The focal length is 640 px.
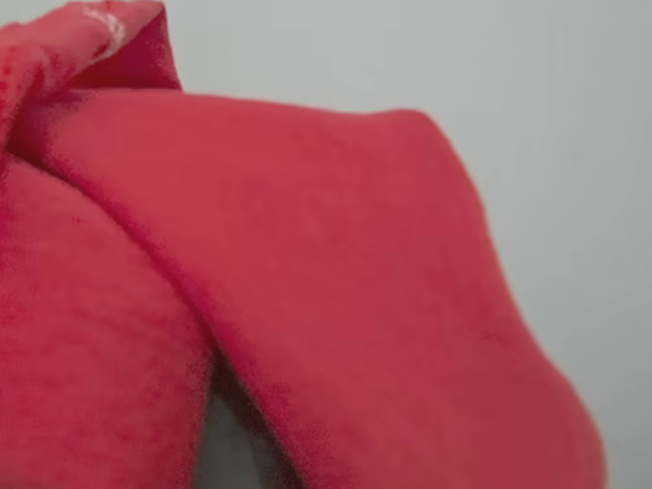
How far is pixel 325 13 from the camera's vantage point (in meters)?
0.582

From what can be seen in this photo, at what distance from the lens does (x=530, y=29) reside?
0.560 metres

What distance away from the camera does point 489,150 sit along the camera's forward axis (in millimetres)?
601

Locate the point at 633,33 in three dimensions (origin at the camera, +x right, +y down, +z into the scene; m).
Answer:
(0.231, -0.164, 0.549)

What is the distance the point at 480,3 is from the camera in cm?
55.9

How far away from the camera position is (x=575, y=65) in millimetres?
565

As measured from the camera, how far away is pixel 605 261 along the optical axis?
617 mm

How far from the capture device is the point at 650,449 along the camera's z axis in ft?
2.206

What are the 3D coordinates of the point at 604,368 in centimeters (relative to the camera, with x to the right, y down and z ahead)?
(24.3, 11.0, 65.3)

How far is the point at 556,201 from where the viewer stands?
60.7 cm

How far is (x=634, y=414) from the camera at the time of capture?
663mm
